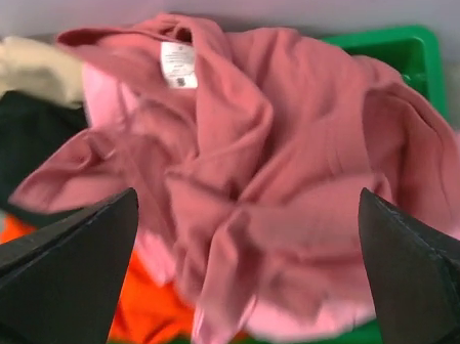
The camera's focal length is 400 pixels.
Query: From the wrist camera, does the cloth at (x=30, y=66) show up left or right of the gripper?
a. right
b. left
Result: b.
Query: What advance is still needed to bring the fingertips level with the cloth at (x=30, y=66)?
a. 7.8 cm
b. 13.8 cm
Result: b.
